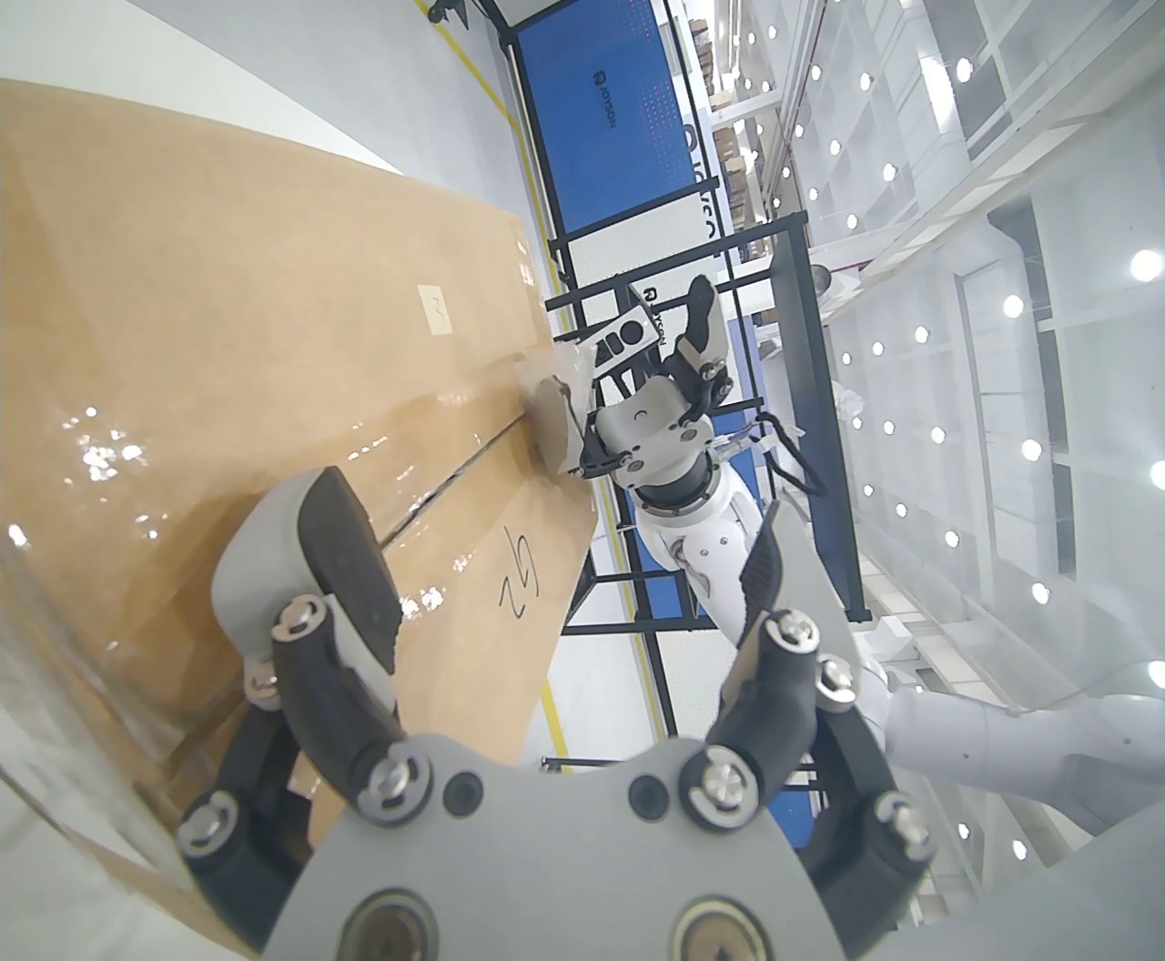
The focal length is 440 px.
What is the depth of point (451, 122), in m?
1.93
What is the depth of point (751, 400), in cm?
286.8
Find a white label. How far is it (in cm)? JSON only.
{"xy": [430, 295], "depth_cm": 17.5}
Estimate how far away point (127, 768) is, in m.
0.07
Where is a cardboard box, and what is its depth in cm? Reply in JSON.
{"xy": [224, 308], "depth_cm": 9.5}
